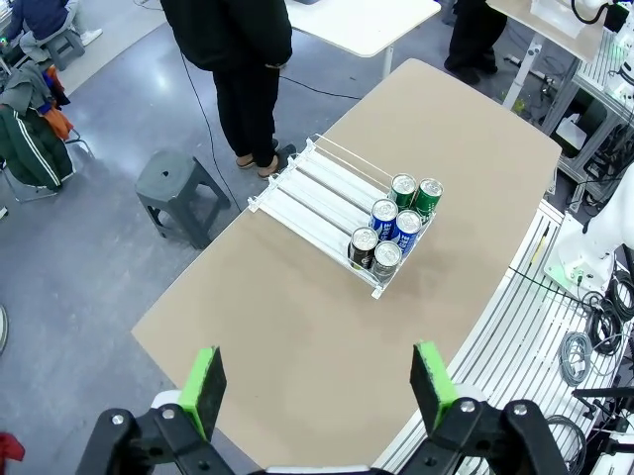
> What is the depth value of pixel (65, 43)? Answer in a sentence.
It's about 103 inches away.
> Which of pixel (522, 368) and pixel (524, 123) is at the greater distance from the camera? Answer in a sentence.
The farther one is pixel (524, 123).
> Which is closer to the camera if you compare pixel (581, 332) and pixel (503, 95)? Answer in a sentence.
I'd say pixel (581, 332).
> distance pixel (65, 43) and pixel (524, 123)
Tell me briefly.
Somewhere around 159 inches.
